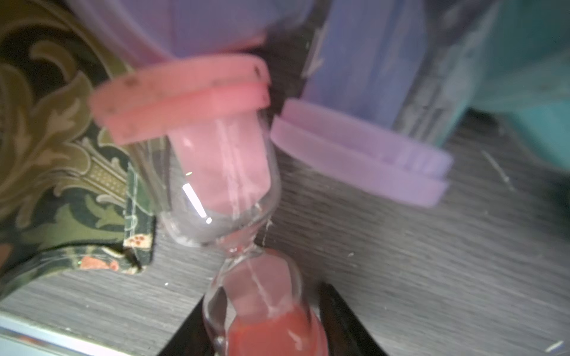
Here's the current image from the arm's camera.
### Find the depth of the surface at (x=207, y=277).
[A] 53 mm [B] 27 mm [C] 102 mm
C

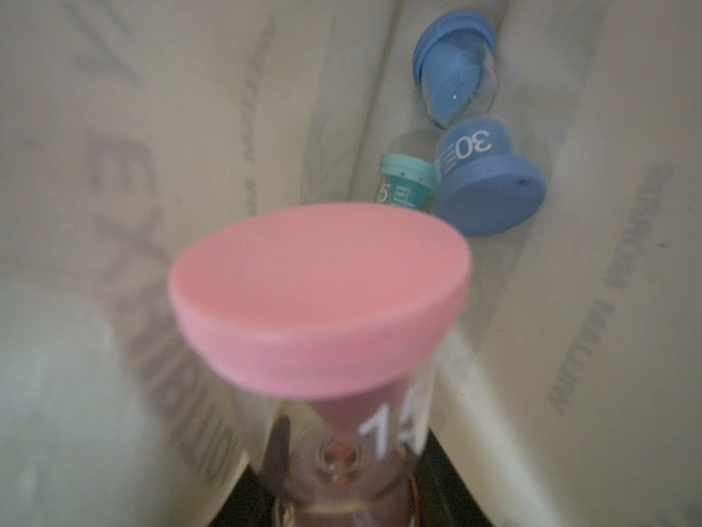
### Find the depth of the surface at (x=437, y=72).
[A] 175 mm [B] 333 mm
A

